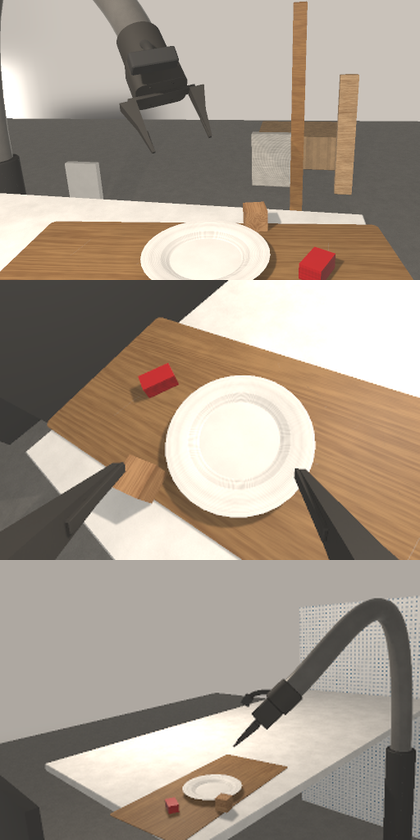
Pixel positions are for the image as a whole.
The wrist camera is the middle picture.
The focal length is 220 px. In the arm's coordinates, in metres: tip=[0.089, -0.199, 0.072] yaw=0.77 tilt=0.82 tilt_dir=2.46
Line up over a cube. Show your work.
Cube: pixel (140, 480)
Going straight down, the gripper lands at: (236, 504)
Error right in the picture: about -0.091 m
Error up in the picture: about 0.018 m
Picture right, in the arm's axes = (cos(yaw), sin(yaw)) = (cos(0.77), sin(0.77)) = (0.718, 0.696)
Picture up, in the arm's axes = (-sin(yaw), cos(yaw)) = (-0.696, 0.718)
Move = error right * picture right + error up * picture up = -0.091 * (0.718, 0.696) + 0.018 * (-0.696, 0.718) = (-0.078, -0.050) m
Target = tip + move = (0.089, -0.199) + (-0.078, -0.050) = (0.011, -0.249) m
Distance to move = sqrt((-0.078)^2 + (-0.050)^2) = 0.093 m
Lined up before moving (within 0.02 m)? 0.093 >= 0.02, so no
